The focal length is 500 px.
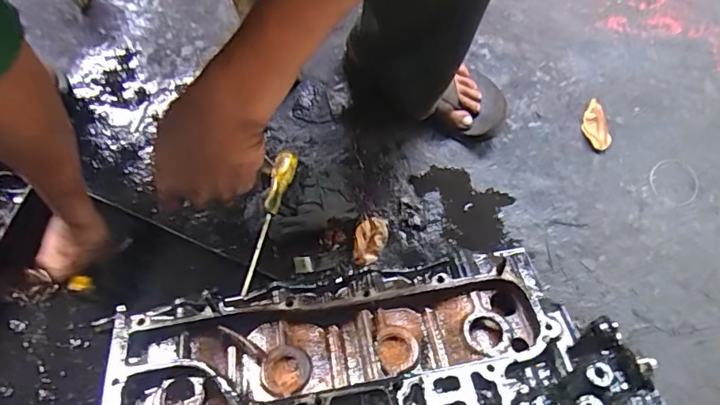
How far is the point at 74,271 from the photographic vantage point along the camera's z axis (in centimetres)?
62.7

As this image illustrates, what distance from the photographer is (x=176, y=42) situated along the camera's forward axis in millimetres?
858

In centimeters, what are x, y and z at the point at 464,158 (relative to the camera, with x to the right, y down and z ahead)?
(17.3, -7.2, 82.7)

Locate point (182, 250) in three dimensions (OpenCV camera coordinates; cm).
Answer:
(-27.9, 7.5, 78.9)

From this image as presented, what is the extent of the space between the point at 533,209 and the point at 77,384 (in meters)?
0.736

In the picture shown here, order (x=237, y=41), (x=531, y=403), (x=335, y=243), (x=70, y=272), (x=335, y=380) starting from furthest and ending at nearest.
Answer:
(x=335, y=243) > (x=70, y=272) > (x=335, y=380) > (x=531, y=403) > (x=237, y=41)

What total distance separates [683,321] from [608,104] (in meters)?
0.371

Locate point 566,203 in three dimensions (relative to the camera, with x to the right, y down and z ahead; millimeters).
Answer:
(338, 2, 819)

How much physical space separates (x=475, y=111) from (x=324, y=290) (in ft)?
1.371

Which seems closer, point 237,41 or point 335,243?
point 237,41

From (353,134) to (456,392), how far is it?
47.2cm

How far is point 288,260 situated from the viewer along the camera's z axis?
0.773 metres

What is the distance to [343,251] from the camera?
78.0 centimetres

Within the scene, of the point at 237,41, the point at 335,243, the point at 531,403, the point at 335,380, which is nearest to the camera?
the point at 237,41

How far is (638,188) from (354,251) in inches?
19.05

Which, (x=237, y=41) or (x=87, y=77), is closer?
(x=237, y=41)

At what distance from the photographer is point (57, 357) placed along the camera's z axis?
0.727 meters

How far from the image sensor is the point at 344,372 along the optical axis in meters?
0.514

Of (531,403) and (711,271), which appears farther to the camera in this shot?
(711,271)

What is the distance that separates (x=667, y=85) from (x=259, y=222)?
0.735 metres

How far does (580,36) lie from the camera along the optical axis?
0.889 metres

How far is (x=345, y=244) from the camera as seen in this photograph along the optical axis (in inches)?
30.81

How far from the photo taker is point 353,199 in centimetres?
79.8
